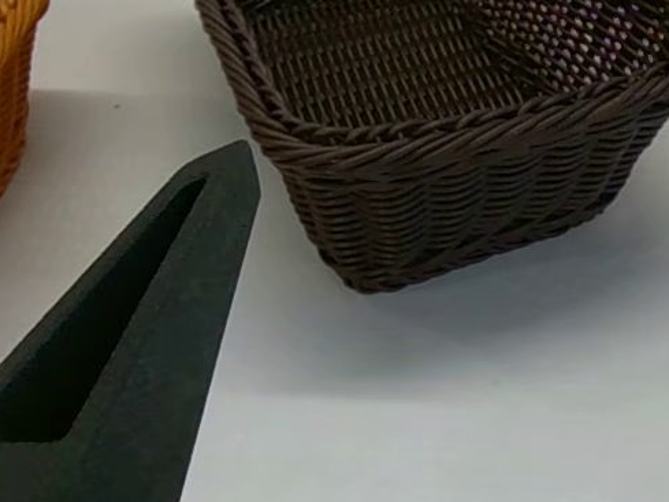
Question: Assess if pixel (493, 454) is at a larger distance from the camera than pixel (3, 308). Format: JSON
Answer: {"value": false}

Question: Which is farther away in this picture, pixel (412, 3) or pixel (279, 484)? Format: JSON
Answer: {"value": "pixel (412, 3)"}

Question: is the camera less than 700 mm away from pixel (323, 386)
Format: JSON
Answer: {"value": true}

